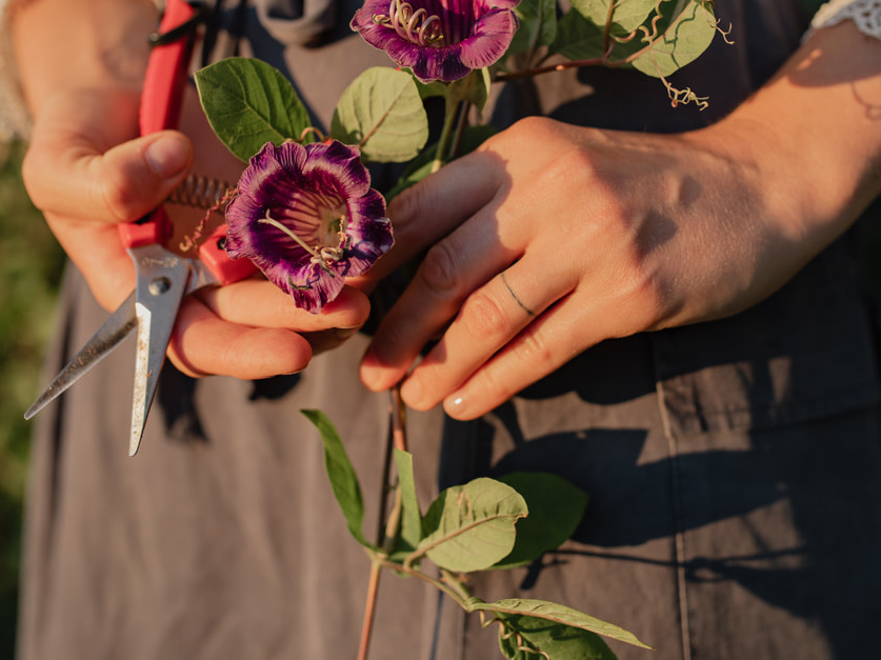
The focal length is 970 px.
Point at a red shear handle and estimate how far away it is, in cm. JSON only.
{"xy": [161, 106], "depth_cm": 35.0}
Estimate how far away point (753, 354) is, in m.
0.34
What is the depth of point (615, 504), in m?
0.33
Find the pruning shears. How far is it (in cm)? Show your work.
Pixel: (151, 242)
Edges: (129, 453), (191, 3)
Size in pixels = sqrt((191 - 129)^2 + (453 - 3)^2) = 454 px
True size: about 14.9 cm
Distance from the camera = focal length * true size / size in pixels = 970 * 14.9 / 454 = 31.8 cm
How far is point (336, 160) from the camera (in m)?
0.26
